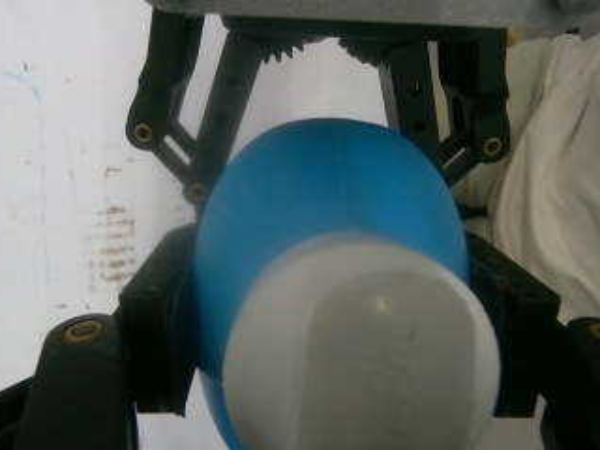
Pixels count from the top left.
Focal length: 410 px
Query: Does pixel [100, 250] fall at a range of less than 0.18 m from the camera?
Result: No.
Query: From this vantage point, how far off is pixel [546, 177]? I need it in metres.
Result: Approx. 0.403 m.
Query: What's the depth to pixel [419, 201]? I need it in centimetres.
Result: Approx. 7.8 cm.
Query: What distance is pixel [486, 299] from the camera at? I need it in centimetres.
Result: Approx. 8.0 cm.
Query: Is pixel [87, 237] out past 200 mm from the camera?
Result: Yes.
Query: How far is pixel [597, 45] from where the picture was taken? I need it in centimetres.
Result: Approx. 42.2 cm.
